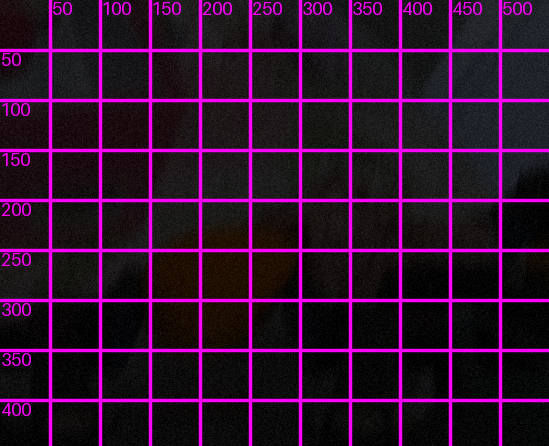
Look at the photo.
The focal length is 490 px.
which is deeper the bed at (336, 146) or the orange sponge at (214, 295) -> the bed
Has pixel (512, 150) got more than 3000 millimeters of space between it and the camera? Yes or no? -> no
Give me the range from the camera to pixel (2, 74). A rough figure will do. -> 298 millimeters
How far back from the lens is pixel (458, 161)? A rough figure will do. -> 484 millimeters
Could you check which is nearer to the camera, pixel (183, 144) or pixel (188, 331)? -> pixel (188, 331)
